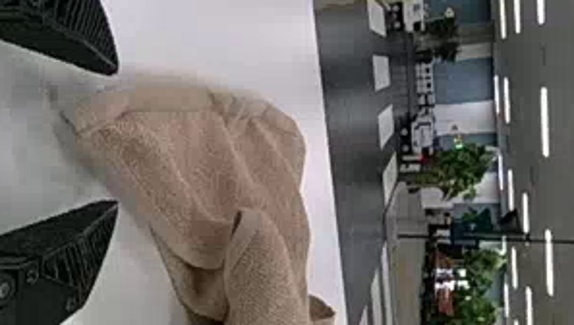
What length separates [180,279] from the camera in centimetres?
26.3

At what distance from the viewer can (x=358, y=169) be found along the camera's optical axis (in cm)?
506.1

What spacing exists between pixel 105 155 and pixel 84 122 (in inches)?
0.83

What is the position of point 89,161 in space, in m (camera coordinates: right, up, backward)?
(-0.109, 0.000, -0.226)

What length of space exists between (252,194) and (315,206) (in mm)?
253

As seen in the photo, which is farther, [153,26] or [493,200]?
[493,200]

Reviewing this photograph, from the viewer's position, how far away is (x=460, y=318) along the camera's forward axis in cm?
1033.3

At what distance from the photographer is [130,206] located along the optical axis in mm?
243

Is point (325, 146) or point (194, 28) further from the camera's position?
point (325, 146)

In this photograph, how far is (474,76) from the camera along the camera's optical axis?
1194.3cm

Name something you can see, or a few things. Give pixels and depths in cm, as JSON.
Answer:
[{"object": "towel", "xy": [196, 159], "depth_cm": 28.0}]

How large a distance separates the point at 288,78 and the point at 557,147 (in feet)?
25.557

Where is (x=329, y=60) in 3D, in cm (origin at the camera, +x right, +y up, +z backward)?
(40.7, 98.4, -402.6)

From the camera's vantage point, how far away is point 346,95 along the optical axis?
467.6 cm

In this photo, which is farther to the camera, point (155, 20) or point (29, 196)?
point (155, 20)

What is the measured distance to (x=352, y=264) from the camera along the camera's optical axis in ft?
14.749

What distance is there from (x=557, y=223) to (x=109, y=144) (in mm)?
8488

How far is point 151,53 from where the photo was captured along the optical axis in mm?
261
